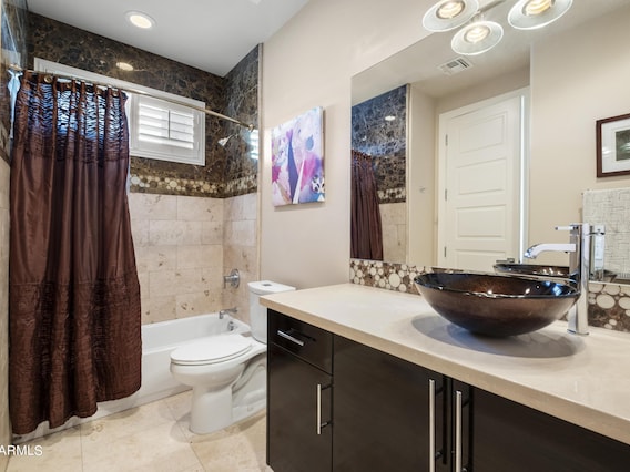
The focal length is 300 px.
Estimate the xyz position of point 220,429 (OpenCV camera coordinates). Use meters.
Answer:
(-0.57, 1.16, 1.80)

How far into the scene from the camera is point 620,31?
90 centimetres

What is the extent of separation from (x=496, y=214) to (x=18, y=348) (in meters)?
2.39

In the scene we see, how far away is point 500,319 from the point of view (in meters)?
0.73

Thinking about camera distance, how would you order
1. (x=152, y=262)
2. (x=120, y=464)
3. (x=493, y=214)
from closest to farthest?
(x=493, y=214) → (x=120, y=464) → (x=152, y=262)

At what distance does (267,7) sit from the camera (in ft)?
6.66

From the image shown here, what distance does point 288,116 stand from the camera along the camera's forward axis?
216 cm

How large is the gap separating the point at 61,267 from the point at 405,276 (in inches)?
76.1

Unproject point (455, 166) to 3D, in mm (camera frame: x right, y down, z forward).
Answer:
(603, -298, 1280)

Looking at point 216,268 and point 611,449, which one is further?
point 216,268

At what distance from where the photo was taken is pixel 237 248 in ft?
9.02

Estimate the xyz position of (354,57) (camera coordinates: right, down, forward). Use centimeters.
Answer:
(22, -100, 167)

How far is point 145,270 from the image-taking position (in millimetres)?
2599

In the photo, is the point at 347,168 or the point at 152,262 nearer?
the point at 347,168

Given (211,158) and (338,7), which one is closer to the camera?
(338,7)

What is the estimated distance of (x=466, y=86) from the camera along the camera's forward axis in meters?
1.25

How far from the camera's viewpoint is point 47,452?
162 cm

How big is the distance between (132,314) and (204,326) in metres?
0.87

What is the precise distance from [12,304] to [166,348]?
2.98 feet

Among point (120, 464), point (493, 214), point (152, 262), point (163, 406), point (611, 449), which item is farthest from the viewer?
point (152, 262)

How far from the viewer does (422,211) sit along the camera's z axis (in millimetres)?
1394

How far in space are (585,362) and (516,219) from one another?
0.57 metres

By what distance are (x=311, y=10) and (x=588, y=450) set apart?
7.87 feet
